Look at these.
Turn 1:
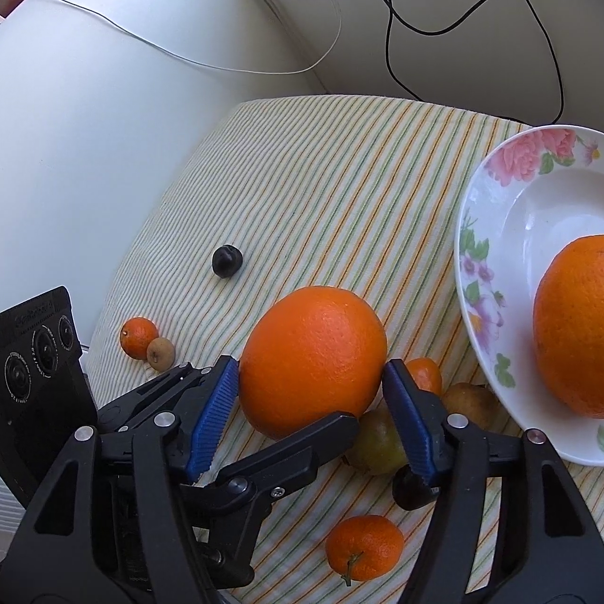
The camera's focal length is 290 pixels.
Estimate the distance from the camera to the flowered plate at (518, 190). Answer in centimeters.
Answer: 11.7cm
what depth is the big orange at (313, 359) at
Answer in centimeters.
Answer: 10.6cm
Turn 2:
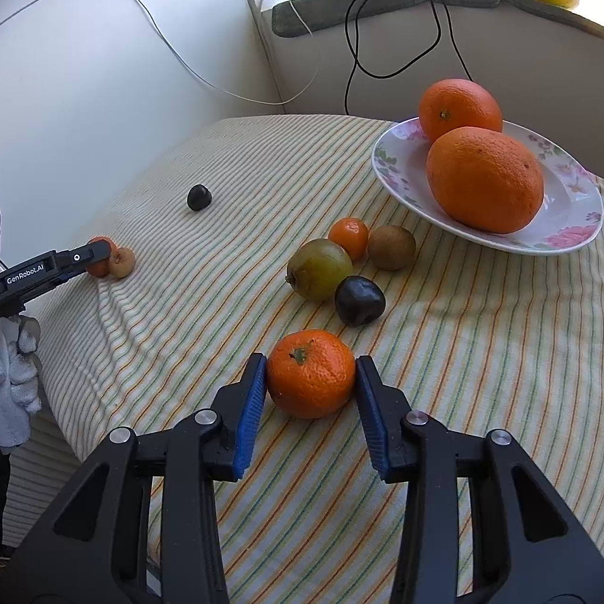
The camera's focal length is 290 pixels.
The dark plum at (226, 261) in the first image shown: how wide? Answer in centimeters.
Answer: 2.6cm
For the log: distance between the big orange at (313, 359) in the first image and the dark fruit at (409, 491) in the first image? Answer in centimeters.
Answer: 7.4cm
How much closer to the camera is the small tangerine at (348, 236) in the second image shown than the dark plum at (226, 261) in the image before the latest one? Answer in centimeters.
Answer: 4.9cm
